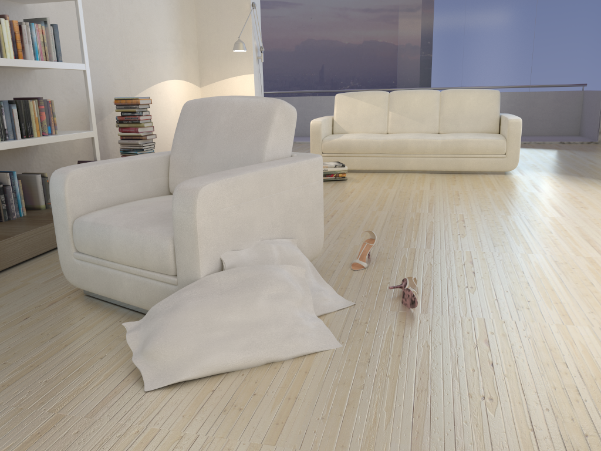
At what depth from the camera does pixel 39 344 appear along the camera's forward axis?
6.24 feet

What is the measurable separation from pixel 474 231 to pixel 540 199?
1.22 meters

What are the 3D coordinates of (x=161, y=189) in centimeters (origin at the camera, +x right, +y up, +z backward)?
(-71, 18, -266)

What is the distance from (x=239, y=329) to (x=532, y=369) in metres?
0.95

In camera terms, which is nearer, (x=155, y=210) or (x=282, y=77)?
(x=155, y=210)

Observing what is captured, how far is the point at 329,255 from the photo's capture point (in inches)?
112

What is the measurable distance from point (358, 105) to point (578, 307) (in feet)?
14.3

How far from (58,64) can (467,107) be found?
4198 mm

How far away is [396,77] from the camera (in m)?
14.6

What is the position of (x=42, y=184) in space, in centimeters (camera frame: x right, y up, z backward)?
(-168, 27, -339)

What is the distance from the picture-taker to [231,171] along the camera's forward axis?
79.8 inches

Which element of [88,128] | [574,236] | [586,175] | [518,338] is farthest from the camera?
[586,175]

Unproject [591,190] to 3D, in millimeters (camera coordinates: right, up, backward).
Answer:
(2475, 297, -4420)

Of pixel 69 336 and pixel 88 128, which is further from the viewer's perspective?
pixel 88 128

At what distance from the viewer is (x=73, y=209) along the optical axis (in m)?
2.27

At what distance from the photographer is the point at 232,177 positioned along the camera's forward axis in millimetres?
1933

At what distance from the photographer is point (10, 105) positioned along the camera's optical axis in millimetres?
3095

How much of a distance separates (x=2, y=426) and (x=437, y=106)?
5.40 m

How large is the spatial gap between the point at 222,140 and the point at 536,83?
22.7ft

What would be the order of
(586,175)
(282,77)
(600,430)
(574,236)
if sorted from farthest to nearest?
1. (282,77)
2. (586,175)
3. (574,236)
4. (600,430)

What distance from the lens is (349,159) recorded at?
566 cm

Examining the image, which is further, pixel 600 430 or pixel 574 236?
pixel 574 236

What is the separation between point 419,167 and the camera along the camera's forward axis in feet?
18.0
